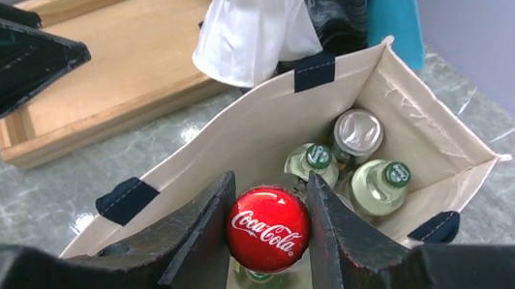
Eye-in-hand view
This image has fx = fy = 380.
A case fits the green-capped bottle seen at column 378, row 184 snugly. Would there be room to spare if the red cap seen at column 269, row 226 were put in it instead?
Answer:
Yes
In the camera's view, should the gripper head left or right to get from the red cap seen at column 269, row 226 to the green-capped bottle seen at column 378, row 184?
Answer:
Right
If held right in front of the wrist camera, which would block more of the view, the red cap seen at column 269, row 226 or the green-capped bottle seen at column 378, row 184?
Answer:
The green-capped bottle
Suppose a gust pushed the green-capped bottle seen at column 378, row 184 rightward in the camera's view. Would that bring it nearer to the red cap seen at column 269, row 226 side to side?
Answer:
No
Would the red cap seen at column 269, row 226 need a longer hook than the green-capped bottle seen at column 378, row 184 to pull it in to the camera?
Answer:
No
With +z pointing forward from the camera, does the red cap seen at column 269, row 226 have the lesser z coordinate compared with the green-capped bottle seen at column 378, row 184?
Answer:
Yes
